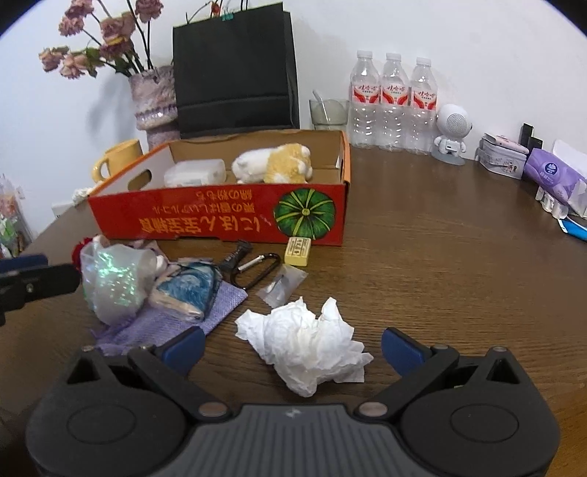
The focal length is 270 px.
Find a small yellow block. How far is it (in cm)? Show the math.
Position in the image: (298, 251)
Edge pixels: (286, 249), (309, 253)
Apparent span = √((309 - 286)² + (253 - 249)²) = 23 px
Actual span ≈ 2.3 cm
Depth = focal length × actual span / apparent span = 270 × 2.3 / 23 = 27.0 cm
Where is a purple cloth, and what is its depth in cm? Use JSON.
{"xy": [165, 323], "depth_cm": 19.3}
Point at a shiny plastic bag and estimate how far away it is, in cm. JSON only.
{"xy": [114, 283], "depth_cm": 16.6}
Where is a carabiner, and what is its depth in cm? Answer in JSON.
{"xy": [257, 270], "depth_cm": 26.0}
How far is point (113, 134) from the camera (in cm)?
67.0
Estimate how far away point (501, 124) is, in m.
0.462
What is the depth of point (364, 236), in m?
0.297
